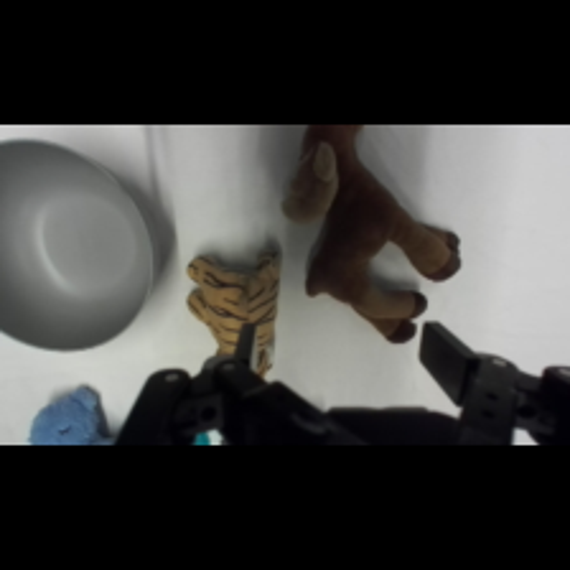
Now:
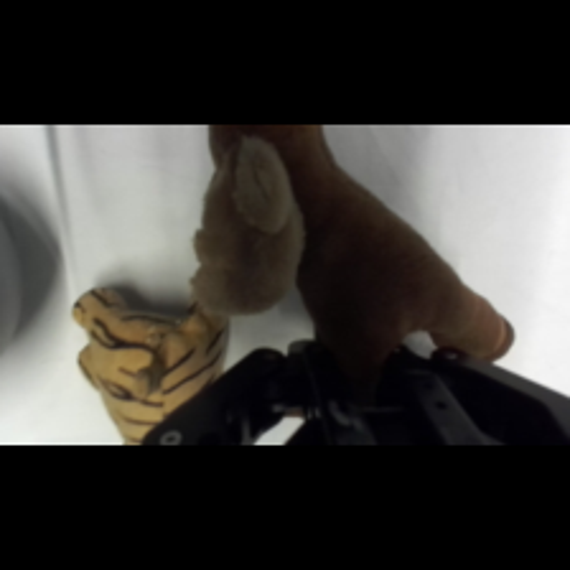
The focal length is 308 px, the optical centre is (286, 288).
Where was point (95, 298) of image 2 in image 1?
[202, 261]
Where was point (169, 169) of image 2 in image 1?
[240, 179]
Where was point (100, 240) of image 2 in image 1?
[199, 226]
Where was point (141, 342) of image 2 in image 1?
[236, 283]
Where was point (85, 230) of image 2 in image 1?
[190, 220]
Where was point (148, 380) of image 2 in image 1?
[240, 304]
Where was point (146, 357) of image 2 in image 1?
[238, 292]
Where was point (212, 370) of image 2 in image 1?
[272, 302]
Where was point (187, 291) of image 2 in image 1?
[252, 258]
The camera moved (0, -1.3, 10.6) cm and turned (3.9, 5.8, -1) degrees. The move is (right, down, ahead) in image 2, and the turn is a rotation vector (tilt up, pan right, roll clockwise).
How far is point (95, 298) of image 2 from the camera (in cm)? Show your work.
Match in image 1: (202, 261)
Lens distortion: small
Corrected for the turn = (202, 261) rotated by (-3.9, -5.8, 1) degrees = (168, 280)
Disparity in x = 168 - 95 = 73 px
Pixels from centre = 168 - 286 = -118 px
Depth = (focal length * move right - pixels from centre * move ahead) / disparity = (308 * 0 - (-118) * 10.6) / 73 = (0 - (-1250.8)) / 73 = 1250.8 / 73 = 17.1 cm
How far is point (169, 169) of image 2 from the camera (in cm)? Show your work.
Match in image 1: (240, 179)
Lens distortion: small
Corrected for the turn = (240, 179) rotated by (-3.9, -5.8, 1) degrees = (211, 199)
Disparity in x = 211 - 169 = 42 px
Pixels from centre = 211 - 286 = -75 px
Depth = (focal length * move right - pixels from centre * move ahead) / disparity = (308 * 0 - (-75) * 10.6) / 42 = (0 - (-795)) / 42 = 795 / 42 = 18.9 cm
